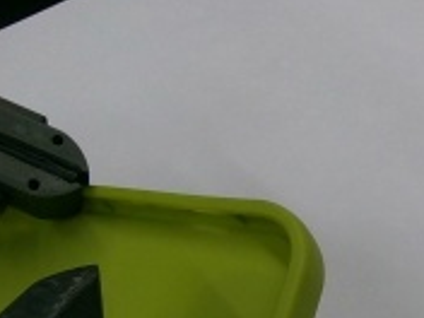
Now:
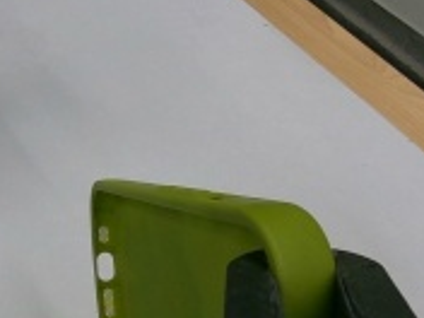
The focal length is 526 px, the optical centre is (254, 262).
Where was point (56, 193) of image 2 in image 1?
[178, 176]
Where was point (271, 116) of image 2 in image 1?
out of view
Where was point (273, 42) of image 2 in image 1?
out of view
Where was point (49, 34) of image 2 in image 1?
[154, 18]
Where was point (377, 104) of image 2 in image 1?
out of view
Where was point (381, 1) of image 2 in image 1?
out of view
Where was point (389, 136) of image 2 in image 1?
out of view
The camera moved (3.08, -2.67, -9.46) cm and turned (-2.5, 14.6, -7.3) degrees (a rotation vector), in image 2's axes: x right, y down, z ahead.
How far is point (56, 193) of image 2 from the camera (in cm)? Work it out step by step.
In image 1: (178, 176)
Lens distortion: small
With the camera's turn undone = (178, 176) rotated by (2.5, -14.6, 7.3) degrees = (46, 126)
Shift in y = 126 − 193 = -67 px
Pixels from centre = 126 − 262 = -136 px
Depth = (focal length × move down − pixels from centre × move ahead) / shift = (526 × (-2.67) − (-136) × (-9.46)) / (-67) = (-1404.42 − 1286.56) / (-67) = -2690.98 / (-67) = 40.2 cm
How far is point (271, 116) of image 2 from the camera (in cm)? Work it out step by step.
In image 1: out of view, so can't triangulate
Depth ≈ 48.1 cm
